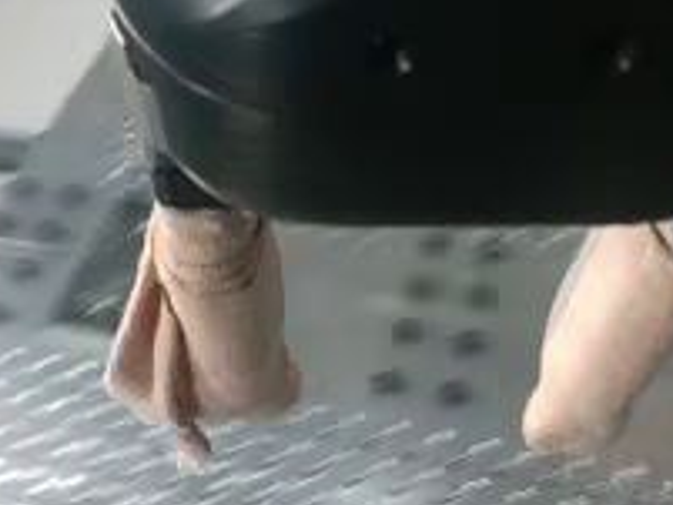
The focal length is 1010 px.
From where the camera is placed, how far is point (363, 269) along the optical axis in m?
0.526

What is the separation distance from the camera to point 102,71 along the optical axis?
0.679 m

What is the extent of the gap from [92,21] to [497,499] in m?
0.503

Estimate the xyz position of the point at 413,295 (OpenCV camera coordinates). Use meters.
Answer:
(0.039, 0.022, 0.509)

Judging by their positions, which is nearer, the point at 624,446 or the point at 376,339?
the point at 624,446

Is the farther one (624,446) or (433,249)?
(433,249)

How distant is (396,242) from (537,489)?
163 millimetres

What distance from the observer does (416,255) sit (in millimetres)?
528

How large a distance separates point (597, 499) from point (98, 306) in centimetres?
26.8

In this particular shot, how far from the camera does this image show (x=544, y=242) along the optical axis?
0.520 meters

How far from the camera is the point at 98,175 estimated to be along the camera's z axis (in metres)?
0.608

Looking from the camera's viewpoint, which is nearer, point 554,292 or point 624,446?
point 624,446

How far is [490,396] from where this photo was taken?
0.460 metres

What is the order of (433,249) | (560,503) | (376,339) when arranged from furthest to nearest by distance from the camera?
(433,249) > (376,339) > (560,503)

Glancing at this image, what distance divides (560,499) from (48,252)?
31.2cm

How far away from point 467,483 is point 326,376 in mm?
89

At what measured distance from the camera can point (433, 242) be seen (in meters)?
0.531

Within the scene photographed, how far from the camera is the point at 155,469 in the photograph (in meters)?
0.459

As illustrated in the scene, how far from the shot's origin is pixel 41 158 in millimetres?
625

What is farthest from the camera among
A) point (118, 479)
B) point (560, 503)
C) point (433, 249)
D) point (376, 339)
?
point (433, 249)

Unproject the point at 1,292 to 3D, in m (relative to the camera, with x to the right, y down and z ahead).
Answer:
(-0.179, 0.022, 0.552)

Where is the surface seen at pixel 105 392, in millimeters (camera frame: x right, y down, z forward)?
(-112, 68, 494)
